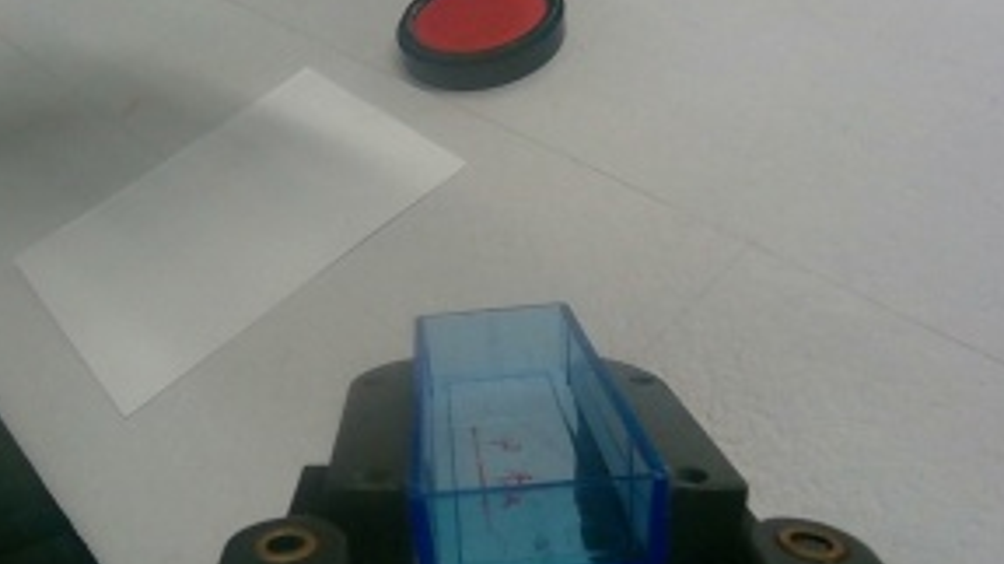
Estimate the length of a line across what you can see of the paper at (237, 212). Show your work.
True span: about 14.6 cm
Edge pixels: (71, 337), (377, 109)
Span in the image = sqrt((377 - 71)^2 + (337 - 109)^2) = 382 px
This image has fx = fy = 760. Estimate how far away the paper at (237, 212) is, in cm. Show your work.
Distance from the camera = focal length * true span / span in the image = 760 * 14.6 / 382 = 29.0 cm
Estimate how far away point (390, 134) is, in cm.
29.5
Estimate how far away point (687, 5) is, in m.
0.306
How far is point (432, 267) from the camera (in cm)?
25.0
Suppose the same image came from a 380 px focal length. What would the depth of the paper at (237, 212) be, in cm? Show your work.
Distance from the camera = focal length * true span / span in the image = 380 * 14.6 / 382 = 14.5 cm
